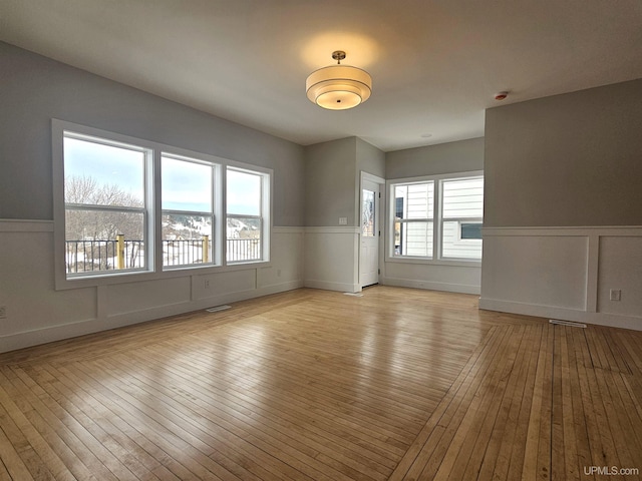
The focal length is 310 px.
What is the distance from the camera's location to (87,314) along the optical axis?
3375 mm

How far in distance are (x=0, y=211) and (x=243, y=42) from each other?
2.72 meters

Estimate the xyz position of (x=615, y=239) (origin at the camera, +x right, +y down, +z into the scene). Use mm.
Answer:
(3524, -6, 3682)

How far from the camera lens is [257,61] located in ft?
10.2

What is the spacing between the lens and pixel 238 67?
324 cm

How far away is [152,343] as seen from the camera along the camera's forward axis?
3.11 metres

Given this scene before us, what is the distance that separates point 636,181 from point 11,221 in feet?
21.7

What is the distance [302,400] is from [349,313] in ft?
7.48

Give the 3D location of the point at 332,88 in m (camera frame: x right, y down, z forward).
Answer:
(0.11, -1.41, 2.86)

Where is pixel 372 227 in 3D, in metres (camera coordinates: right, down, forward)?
(1.09, -0.27, 6.51)

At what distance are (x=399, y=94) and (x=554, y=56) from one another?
1550mm

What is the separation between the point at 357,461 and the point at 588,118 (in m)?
4.63

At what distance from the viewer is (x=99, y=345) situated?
3.04 metres

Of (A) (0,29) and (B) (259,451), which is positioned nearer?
(B) (259,451)

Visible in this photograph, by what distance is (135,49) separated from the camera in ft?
9.63

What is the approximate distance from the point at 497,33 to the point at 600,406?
2.95m

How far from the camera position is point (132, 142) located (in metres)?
3.71

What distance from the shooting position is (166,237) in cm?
416

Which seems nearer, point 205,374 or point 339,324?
point 205,374

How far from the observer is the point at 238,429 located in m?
1.77

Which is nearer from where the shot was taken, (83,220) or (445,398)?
(445,398)

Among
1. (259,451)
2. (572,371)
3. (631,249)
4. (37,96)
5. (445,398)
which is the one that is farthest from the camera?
(631,249)

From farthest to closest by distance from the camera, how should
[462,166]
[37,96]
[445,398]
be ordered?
1. [462,166]
2. [37,96]
3. [445,398]
